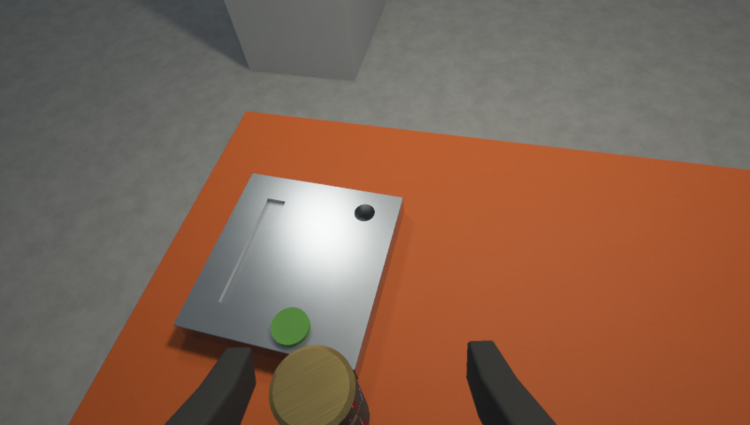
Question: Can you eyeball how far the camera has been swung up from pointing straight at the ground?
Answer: 35 degrees

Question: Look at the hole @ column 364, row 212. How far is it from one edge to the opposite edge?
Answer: 25mm

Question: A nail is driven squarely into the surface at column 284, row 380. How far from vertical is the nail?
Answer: 0 degrees

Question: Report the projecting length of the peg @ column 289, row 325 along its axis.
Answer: 6mm

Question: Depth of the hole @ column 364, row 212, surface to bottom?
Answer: 22mm

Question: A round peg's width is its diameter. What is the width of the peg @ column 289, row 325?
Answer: 39mm

